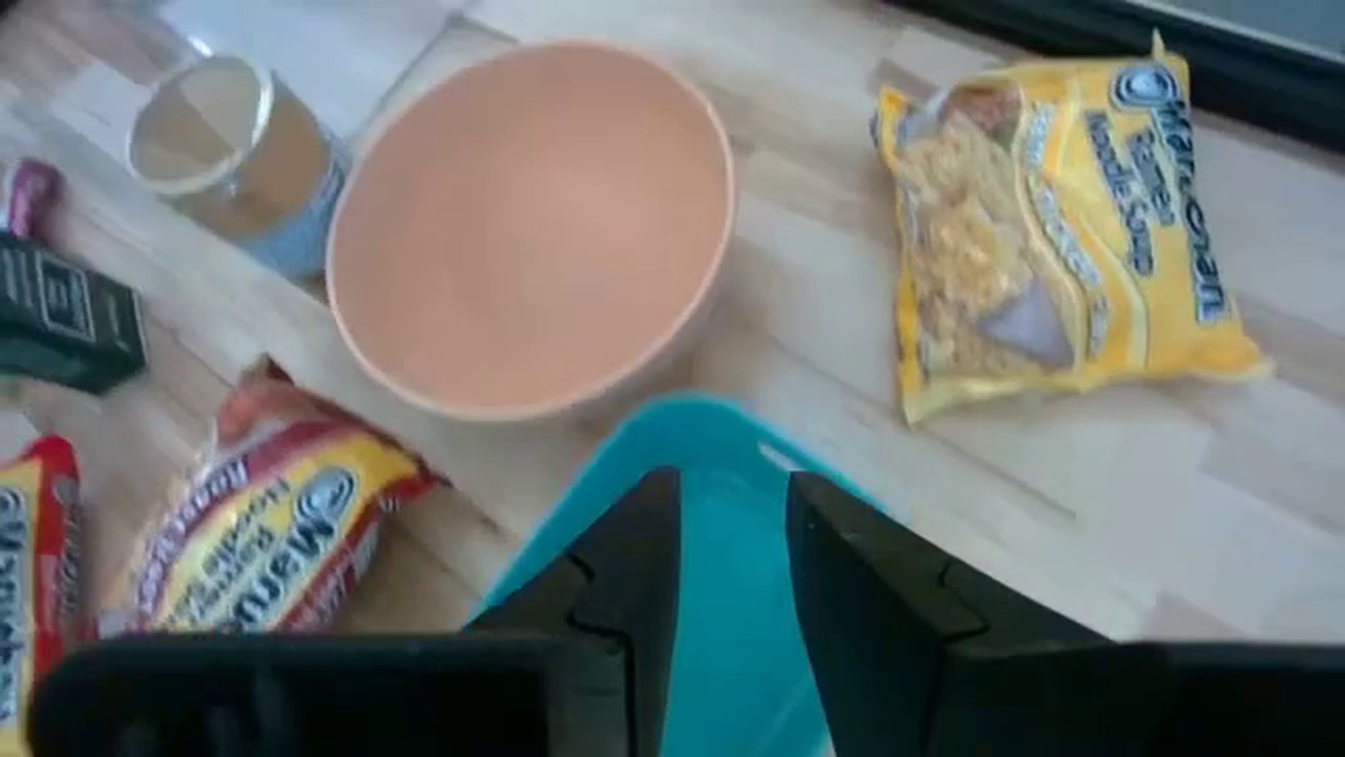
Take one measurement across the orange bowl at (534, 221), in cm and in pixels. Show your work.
Real size ≈ 14.7 cm
Edges: (334, 312), (730, 154)
Apparent size = √((730 - 334)² + (312 - 154)²) = 426 px
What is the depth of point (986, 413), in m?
0.256
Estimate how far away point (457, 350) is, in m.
0.275
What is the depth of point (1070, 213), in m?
0.229
